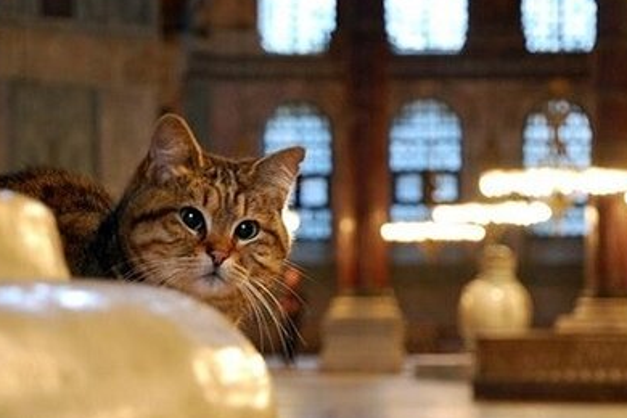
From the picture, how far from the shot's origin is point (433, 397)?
19.0 meters

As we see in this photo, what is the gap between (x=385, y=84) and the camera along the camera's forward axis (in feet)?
86.4

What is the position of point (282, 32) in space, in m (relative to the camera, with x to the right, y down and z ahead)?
(-0.68, -3.80, 37.22)

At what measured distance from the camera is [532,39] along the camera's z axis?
36649mm

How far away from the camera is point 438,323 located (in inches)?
1415

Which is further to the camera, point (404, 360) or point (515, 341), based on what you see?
point (404, 360)

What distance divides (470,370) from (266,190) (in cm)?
1965

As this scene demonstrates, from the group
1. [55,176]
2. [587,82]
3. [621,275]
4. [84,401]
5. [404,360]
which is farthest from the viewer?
[587,82]

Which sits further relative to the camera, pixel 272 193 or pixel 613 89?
pixel 613 89

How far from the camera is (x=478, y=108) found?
3648cm

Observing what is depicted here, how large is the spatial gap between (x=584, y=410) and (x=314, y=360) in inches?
560

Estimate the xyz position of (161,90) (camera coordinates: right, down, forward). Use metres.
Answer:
(-1.90, -1.47, 21.51)

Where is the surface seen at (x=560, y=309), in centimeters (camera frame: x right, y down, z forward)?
(519, 211, 3608)

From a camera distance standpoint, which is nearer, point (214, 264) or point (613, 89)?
point (214, 264)

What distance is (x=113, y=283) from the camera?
0.93 m

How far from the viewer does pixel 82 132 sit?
65.1 ft

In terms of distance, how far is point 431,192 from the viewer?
98.4 feet

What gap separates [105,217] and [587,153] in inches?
1295

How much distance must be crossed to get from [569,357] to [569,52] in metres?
18.2

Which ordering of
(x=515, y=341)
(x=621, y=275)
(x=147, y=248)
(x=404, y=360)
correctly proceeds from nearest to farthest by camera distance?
1. (x=147, y=248)
2. (x=515, y=341)
3. (x=621, y=275)
4. (x=404, y=360)

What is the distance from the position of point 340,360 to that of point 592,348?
7989mm

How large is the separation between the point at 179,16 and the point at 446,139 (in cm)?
966

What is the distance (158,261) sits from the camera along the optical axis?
11.2 feet
